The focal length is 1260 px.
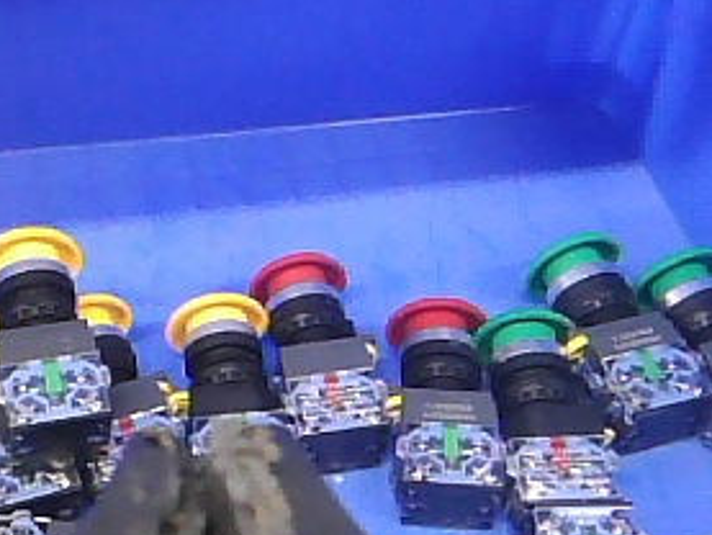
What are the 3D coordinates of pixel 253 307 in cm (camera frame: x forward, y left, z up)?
(46.1, 3.8, -1.5)

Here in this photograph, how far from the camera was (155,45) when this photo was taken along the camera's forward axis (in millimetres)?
509

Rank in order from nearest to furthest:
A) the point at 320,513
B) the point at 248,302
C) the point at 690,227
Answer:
the point at 320,513
the point at 248,302
the point at 690,227

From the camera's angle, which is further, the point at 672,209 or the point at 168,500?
the point at 672,209

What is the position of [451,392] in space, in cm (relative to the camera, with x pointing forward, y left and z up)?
(44.3, -3.2, -4.3)

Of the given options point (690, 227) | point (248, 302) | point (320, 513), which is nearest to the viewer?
point (320, 513)

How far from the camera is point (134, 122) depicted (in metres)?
0.54

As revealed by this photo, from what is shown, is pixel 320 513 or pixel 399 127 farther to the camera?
pixel 399 127

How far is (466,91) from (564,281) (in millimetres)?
124

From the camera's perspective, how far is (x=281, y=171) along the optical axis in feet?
1.79

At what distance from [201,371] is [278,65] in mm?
155

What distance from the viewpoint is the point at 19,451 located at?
0.40 meters

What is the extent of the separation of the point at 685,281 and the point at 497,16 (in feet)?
0.46

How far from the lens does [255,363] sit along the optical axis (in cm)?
44.9

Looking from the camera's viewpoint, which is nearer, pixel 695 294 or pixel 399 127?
pixel 695 294

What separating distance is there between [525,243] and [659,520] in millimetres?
130

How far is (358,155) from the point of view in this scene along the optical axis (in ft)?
1.83

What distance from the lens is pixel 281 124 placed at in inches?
22.08

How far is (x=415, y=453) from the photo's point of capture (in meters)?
0.43

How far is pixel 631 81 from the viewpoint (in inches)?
22.43

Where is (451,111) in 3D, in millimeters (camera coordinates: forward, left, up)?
(581, -43, 71)

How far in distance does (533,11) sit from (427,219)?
0.330 ft

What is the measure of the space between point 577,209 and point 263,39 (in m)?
0.15
